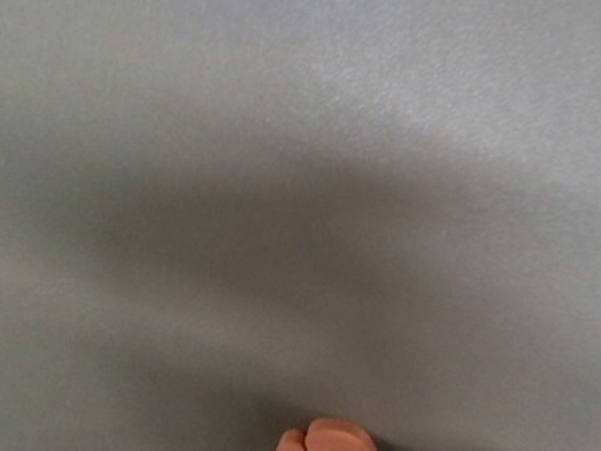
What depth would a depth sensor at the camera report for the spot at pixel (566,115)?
5.5 inches
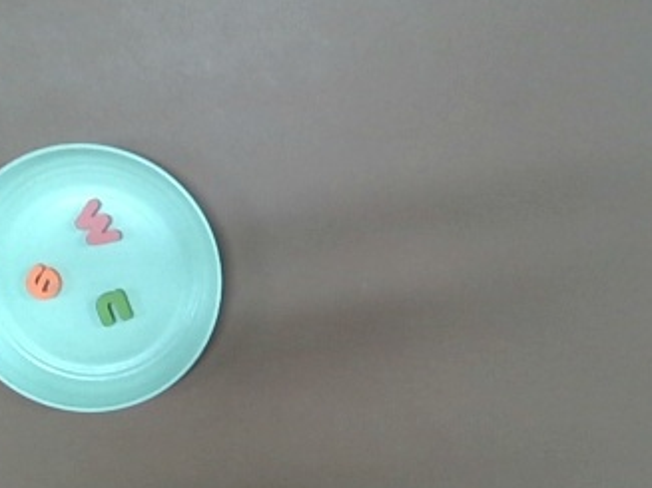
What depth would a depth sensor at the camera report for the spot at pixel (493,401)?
23.7 inches
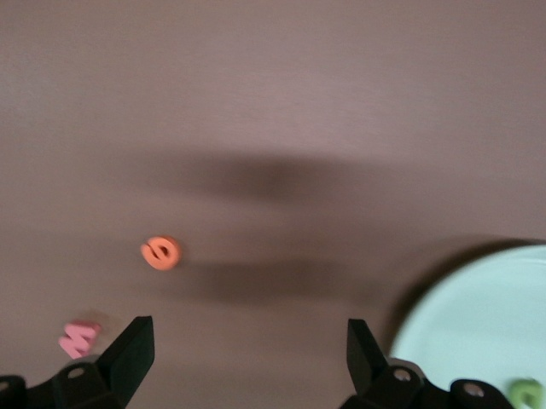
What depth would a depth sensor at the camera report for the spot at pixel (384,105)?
8.9 inches
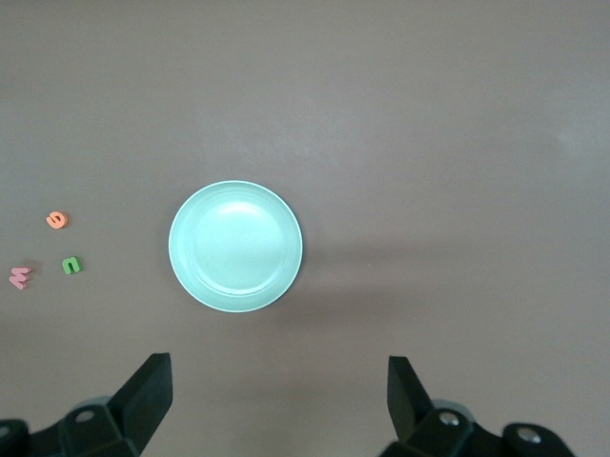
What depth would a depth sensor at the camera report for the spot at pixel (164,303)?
22.9 inches
